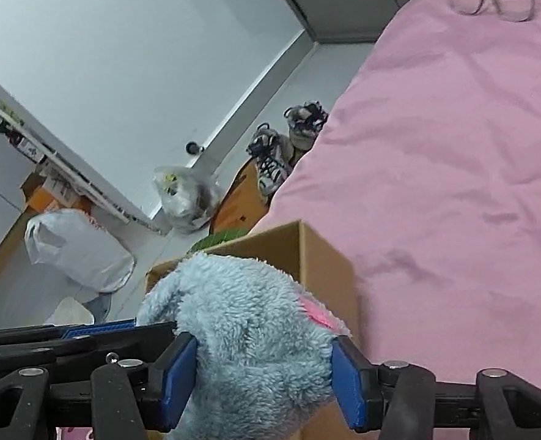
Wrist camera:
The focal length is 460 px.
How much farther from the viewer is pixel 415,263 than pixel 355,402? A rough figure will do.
Approximately 10 in.

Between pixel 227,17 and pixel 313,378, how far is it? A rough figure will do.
My estimate is 58 in.

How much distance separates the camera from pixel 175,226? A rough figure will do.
It's 54 in away.

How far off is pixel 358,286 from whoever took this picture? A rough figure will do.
Close to 15 in.

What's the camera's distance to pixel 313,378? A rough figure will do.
5 in from the camera.

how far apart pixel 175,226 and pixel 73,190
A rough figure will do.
That's roughly 26 in.

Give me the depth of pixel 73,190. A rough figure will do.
I'd say 69 in.

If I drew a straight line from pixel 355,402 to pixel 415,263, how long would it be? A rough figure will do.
Estimated: 11 in.

